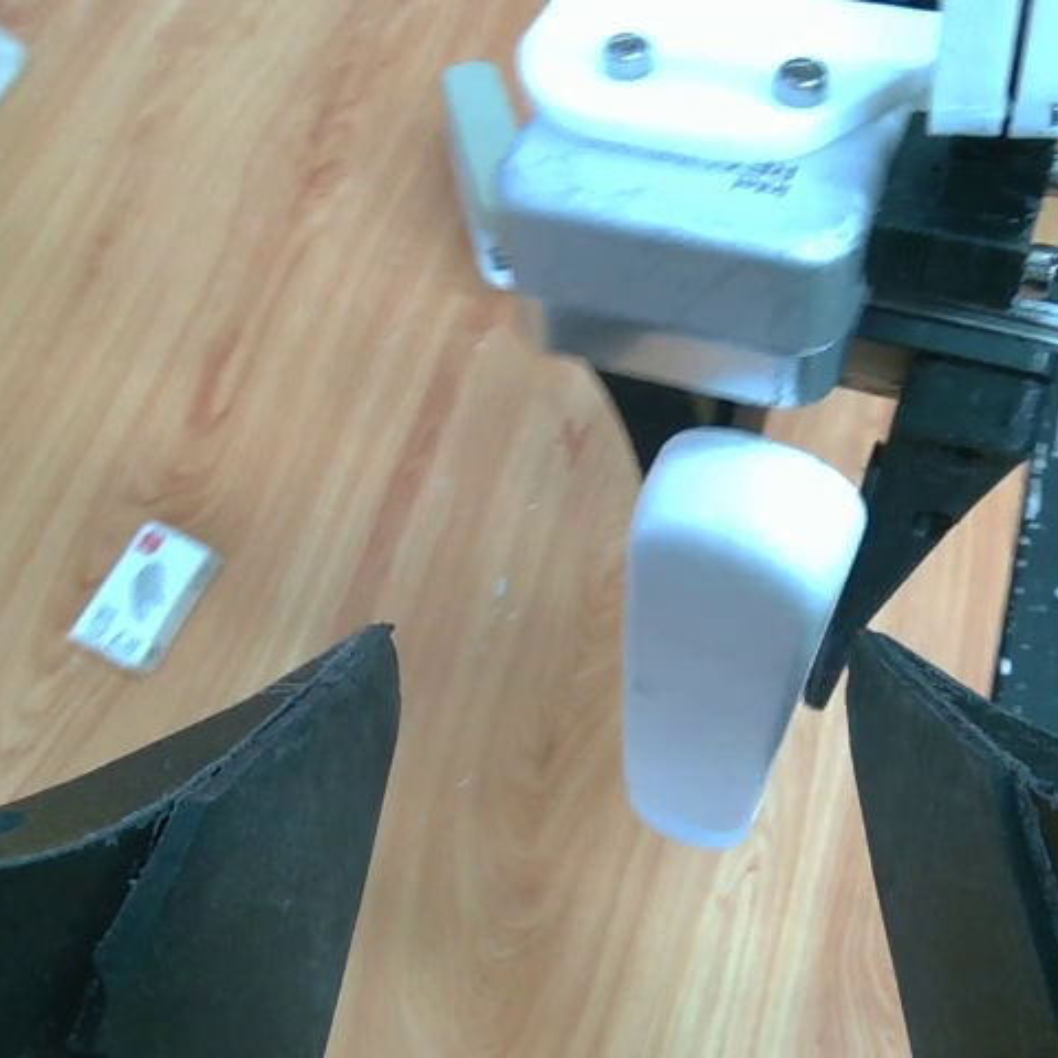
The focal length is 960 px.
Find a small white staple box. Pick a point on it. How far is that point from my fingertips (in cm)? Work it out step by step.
Where the fingertips would meet: at (620, 650), depth ≈ 14.9 cm
Small white staple box: at (162, 574), depth ≈ 37.7 cm
Ahead = object depth - fingertip depth = 37.7 - 14.9 = 22.8 cm
Right of the fingertips ≈ -18.4 cm
Down from the fingertips ≈ -0.3 cm
Distance = √(ahead² + right² + down²) = √(22.8² + (-18.4)² + (-0.3)²) = 29.3 cm
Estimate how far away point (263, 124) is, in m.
0.47
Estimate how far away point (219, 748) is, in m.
0.09
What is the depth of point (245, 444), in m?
0.42
